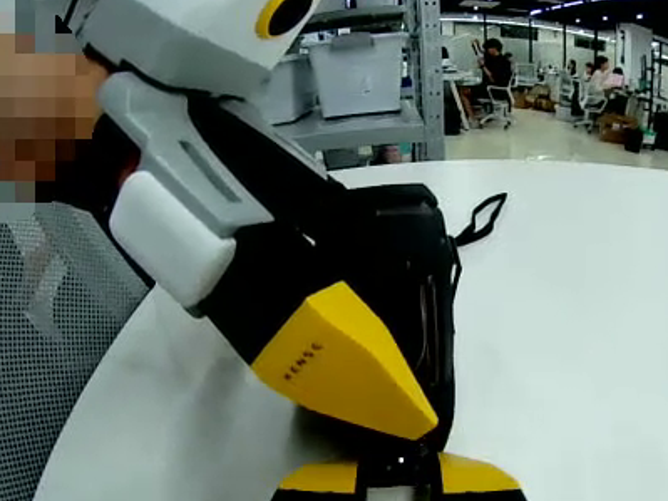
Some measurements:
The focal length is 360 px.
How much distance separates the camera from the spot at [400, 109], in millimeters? around 1063 mm
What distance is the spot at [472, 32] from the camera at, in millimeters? around 4960 mm
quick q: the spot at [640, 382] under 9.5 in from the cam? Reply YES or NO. YES
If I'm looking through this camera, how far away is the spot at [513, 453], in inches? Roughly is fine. around 4 in
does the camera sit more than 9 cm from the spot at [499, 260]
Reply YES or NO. YES
